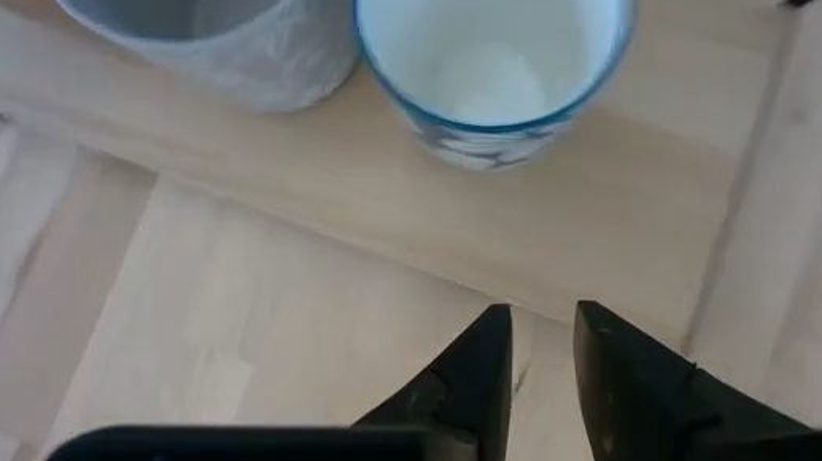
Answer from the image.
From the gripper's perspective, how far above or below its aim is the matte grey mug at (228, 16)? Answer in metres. 0.07 m up
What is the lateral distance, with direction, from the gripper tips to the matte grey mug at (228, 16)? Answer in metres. 0.14 m left
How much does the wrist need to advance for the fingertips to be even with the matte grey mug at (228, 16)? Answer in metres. 0.18 m
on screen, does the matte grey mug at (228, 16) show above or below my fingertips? above
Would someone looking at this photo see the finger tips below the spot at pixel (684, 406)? no
